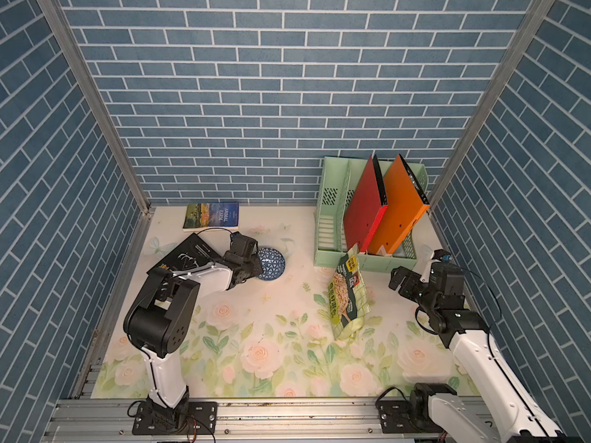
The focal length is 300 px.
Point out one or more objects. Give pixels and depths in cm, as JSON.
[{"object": "green oats bag", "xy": [349, 307], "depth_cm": 81.0}, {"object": "red folder", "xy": [363, 215], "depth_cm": 83.2}, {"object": "mint green file rack", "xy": [339, 178], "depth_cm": 106.4}]
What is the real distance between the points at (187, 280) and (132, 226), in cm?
77.7
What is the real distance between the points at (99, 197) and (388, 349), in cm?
100.2
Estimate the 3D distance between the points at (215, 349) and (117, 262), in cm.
50.3
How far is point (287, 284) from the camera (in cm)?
100.7
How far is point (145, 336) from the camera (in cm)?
50.0
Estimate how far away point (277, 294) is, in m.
0.979
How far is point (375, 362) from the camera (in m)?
0.843
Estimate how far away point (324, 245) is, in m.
1.109
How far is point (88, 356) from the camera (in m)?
0.893
